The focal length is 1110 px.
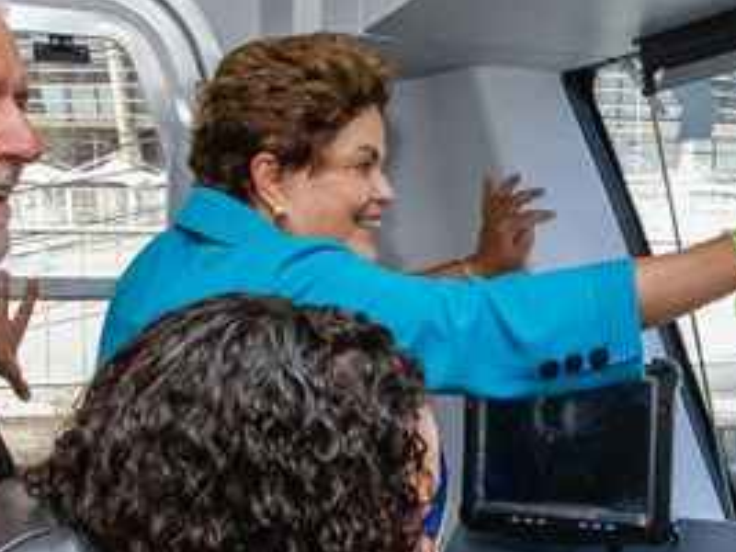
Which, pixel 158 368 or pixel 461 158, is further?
pixel 461 158

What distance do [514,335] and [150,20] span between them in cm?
129

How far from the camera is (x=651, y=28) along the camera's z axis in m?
1.85

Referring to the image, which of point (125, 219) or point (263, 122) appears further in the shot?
point (125, 219)

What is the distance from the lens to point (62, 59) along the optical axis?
231 cm

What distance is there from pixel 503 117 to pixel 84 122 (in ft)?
2.77

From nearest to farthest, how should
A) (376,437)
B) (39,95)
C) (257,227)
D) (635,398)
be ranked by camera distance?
(376,437)
(257,227)
(635,398)
(39,95)

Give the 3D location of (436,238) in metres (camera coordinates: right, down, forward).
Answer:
(0.15, -0.08, 2.47)

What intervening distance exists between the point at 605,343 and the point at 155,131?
133 centimetres

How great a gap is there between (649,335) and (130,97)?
3.78 ft

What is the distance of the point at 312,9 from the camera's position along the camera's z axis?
211 cm

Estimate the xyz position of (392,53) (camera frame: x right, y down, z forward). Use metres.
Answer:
(0.05, -0.40, 2.10)

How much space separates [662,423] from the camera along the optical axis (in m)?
1.82

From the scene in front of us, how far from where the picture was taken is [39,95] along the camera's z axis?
7.64ft

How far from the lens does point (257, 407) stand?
0.71 metres

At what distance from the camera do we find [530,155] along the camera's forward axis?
223cm

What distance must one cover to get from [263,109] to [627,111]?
0.96 metres

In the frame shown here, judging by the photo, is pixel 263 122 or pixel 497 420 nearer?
pixel 263 122

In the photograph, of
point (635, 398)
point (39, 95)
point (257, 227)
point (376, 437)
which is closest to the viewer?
point (376, 437)

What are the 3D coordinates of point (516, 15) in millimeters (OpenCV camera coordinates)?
(236, -407, 1770)

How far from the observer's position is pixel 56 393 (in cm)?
241

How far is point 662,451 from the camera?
180 centimetres

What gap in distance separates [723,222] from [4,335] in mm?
1444
